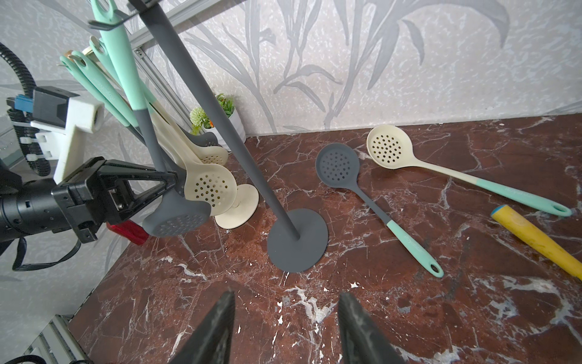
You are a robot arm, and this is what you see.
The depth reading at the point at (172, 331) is 43 cm.
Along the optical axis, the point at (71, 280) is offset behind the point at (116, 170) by 38 cm.
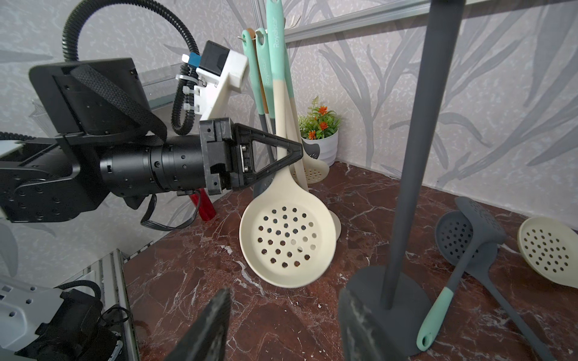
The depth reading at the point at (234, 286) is 45 cm.
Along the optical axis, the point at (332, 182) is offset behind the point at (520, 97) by 27 cm.
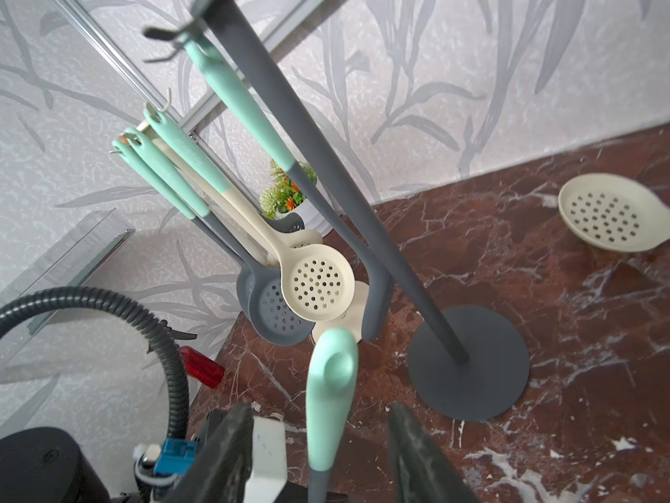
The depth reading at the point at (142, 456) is 14 cm.
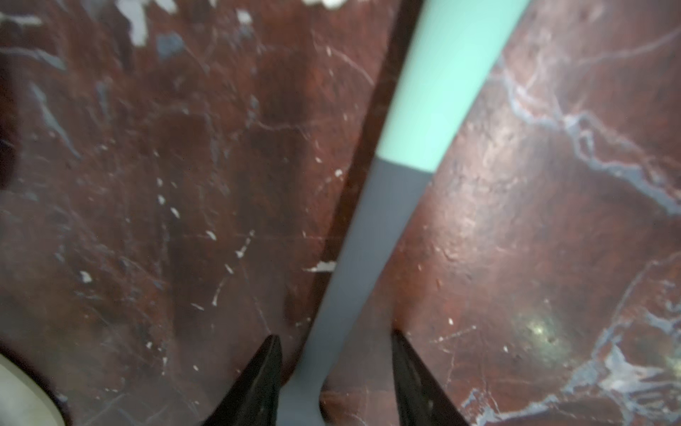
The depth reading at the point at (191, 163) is 8 cm.
